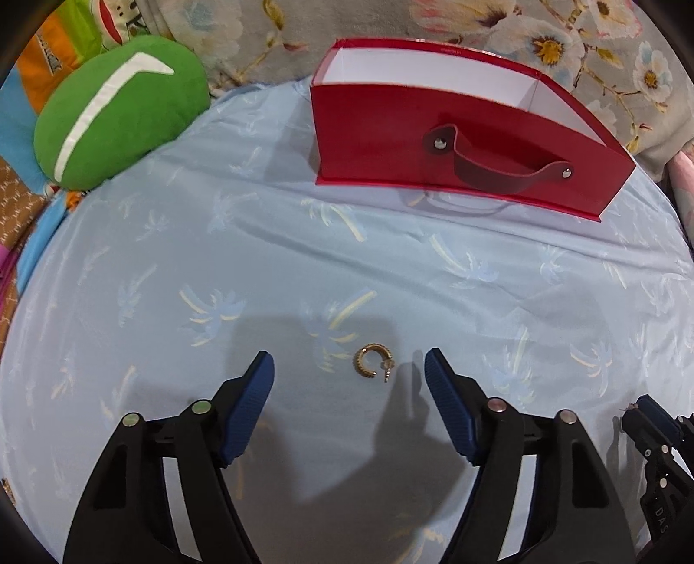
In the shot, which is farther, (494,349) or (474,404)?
(494,349)

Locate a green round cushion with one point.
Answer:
(113, 113)

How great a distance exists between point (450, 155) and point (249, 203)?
0.17 metres

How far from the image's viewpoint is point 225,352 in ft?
0.45

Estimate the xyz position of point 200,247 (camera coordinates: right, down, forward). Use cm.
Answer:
(-11.2, -2.6, 18.1)

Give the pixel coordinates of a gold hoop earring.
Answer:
[371,367]

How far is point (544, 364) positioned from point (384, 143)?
0.629ft

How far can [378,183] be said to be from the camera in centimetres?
21.9

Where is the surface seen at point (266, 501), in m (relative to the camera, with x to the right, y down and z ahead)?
(-0.038, 0.104, 0.090)

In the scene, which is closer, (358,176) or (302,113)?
(358,176)

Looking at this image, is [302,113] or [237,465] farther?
[302,113]

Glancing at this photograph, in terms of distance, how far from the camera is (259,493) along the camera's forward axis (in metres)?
0.09

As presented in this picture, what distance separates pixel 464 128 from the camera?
161mm

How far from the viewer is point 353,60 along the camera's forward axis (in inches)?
11.51

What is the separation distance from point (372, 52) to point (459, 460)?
455mm

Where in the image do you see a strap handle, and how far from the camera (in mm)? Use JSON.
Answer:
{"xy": [433, 147], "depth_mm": 181}

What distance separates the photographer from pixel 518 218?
19.6 centimetres

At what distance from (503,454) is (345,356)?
3.75 inches

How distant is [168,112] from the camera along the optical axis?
314 mm

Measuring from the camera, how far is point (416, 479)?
9.7cm
